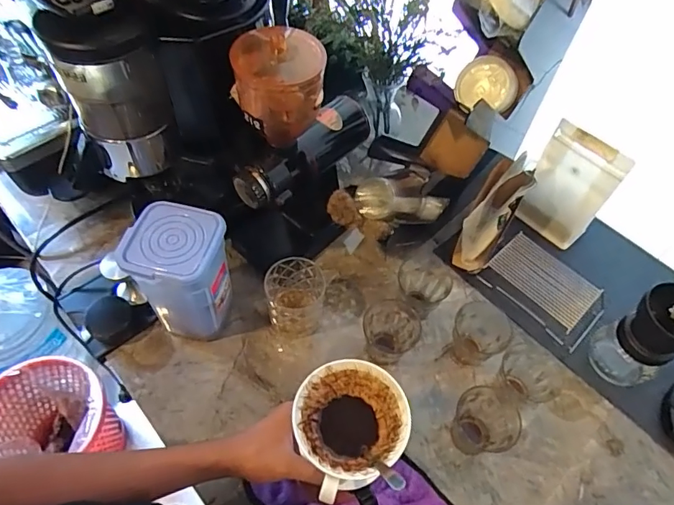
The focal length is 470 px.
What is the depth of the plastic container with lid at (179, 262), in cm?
63.6
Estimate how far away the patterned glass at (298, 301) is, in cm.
68.5
